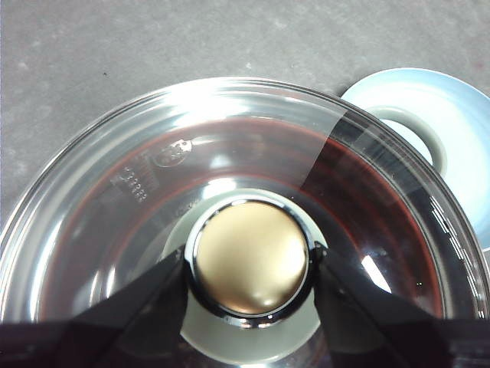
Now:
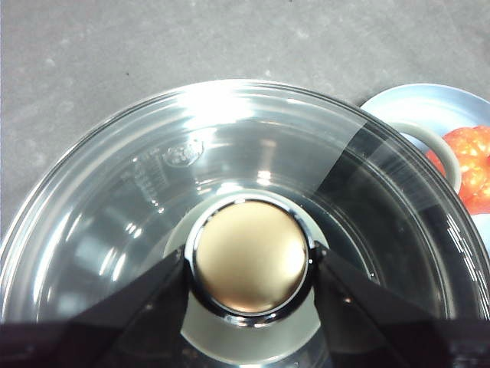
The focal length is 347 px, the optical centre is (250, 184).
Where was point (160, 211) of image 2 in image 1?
[151, 213]
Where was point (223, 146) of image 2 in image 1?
[211, 144]
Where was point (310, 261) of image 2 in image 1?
moved
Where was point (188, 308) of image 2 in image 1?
moved
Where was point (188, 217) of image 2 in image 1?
[187, 217]
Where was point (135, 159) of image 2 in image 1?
[123, 162]
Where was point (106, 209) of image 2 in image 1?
[98, 214]
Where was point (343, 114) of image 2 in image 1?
[326, 106]
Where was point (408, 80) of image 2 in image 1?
[386, 65]
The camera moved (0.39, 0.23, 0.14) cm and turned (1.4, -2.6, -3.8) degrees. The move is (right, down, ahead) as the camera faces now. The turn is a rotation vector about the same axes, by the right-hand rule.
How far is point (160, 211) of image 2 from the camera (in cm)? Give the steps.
Match in image 1: (151, 213)
Lens distortion: small
With the camera's turn undone = (151, 213) rotated by (-1.4, 2.6, 3.8) degrees = (166, 215)
Disparity in x = 166 − 160 = 6 px, too small to triangulate
Depth ≈ 24.4 cm
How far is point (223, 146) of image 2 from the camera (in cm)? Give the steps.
Match in image 1: (211, 144)
Lens distortion: small
With the camera's turn undone = (211, 144) rotated by (-1.4, 2.6, 3.8) degrees = (229, 151)
Disparity in x = 229 − 223 = 6 px, too small to triangulate
Depth ≈ 23.1 cm
